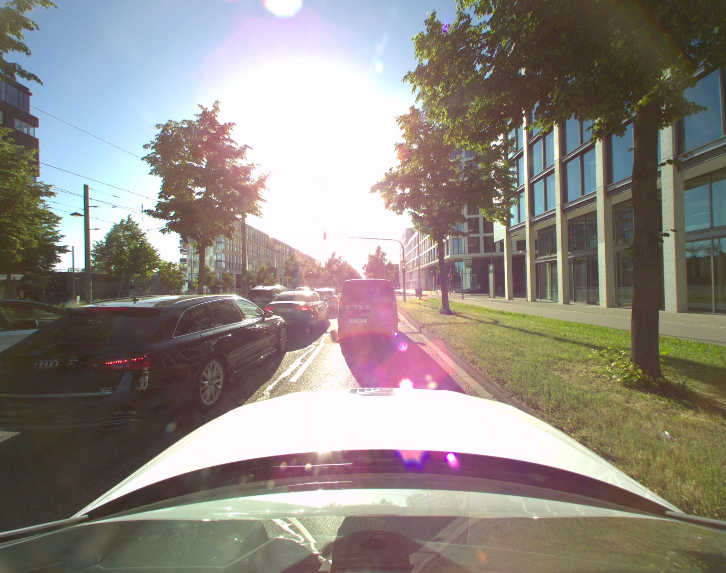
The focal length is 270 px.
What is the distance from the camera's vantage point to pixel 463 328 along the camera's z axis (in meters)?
8.64

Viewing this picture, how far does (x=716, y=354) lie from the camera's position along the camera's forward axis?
5317 millimetres

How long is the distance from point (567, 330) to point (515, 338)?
2.62 meters

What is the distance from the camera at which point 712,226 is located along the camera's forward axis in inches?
514

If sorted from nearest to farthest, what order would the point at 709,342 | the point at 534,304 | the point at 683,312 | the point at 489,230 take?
the point at 709,342, the point at 683,312, the point at 534,304, the point at 489,230

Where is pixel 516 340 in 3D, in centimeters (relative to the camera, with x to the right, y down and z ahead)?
(379, 140, 691)

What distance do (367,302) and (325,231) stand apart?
16867 millimetres

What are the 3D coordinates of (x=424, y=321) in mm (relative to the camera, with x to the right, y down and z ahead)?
(2220, 1409, 10660)

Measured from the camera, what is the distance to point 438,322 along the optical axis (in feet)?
33.0

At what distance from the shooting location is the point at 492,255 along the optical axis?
1878 inches

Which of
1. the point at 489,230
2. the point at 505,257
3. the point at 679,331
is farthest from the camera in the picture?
the point at 489,230

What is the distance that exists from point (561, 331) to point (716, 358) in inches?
120

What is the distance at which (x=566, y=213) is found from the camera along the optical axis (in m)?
20.3

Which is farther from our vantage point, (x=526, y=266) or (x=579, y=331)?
(x=526, y=266)

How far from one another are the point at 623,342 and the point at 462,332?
141 inches

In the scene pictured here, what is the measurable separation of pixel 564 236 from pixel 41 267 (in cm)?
4527

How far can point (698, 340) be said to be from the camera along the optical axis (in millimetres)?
7155

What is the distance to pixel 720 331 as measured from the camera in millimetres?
8164

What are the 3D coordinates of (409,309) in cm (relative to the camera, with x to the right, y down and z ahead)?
(235, 142, 1559)

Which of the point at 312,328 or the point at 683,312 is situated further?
the point at 683,312

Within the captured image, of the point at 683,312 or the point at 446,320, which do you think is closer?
the point at 446,320

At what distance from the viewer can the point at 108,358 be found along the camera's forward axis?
102 inches

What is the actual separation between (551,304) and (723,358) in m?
16.1
